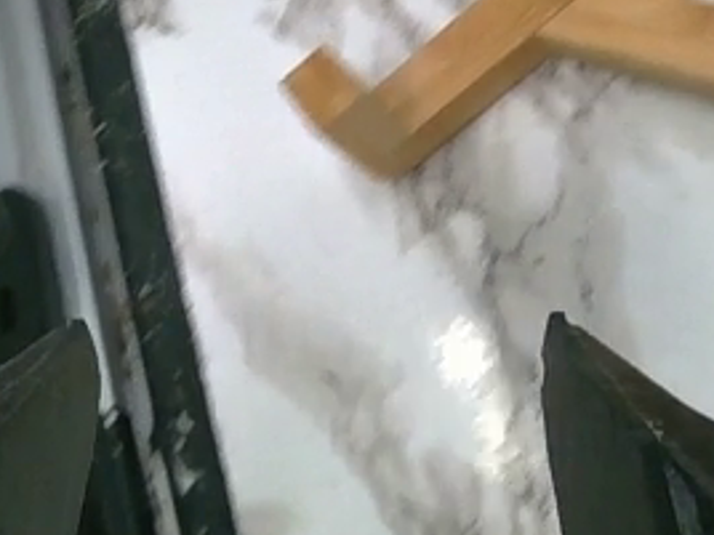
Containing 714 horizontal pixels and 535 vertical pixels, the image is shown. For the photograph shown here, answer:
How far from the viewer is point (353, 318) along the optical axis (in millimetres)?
296

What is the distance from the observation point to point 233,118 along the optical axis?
1.092ft

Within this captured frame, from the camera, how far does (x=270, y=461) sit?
296 millimetres

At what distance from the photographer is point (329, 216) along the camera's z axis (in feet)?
1.010

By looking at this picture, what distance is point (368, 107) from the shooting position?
0.879 ft

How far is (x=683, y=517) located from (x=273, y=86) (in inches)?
10.23

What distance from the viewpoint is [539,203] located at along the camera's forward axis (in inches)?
11.02

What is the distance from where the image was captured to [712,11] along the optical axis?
0.839 feet

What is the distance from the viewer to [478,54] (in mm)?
282

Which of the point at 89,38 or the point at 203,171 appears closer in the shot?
the point at 203,171

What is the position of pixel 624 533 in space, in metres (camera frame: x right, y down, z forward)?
(0.027, 0.027, 0.106)

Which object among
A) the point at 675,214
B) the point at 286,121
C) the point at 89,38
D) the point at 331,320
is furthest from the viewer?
the point at 89,38

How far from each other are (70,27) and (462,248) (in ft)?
0.634

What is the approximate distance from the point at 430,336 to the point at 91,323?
11.7 centimetres

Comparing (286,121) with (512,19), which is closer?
(512,19)

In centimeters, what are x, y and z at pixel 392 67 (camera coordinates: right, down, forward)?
(1.1, -6.0, 31.1)

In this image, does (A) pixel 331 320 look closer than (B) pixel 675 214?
No

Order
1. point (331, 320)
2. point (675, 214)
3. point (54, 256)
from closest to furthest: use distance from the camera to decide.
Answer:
point (675, 214), point (331, 320), point (54, 256)

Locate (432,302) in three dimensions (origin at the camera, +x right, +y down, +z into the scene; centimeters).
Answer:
(2.1, 0.9, 28.7)

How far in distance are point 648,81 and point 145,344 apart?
173 millimetres

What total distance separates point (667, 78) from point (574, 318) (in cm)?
6.5

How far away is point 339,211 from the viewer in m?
0.307
